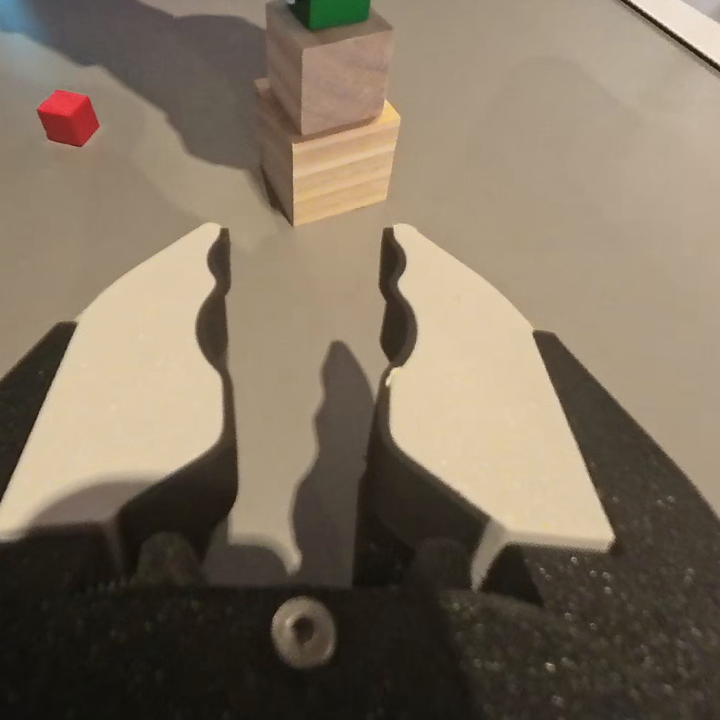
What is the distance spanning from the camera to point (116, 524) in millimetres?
63

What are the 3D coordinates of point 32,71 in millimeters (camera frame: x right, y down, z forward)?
(-208, -183, 287)

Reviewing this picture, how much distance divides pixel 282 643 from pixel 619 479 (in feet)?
0.155

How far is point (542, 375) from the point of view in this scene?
3.49 inches

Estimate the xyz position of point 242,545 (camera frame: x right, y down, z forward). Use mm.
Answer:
(-40, 57, 182)

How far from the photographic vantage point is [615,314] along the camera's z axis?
9.43 inches

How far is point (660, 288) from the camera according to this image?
249 mm

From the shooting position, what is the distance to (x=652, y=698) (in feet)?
0.178

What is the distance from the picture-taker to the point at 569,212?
0.267 meters

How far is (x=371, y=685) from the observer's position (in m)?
0.052

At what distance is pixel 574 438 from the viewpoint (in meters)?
0.080

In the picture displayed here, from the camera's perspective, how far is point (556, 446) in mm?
78

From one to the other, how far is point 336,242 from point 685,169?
0.198 metres

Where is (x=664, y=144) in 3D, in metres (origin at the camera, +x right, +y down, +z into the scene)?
(0.171, -0.125, 0.299)
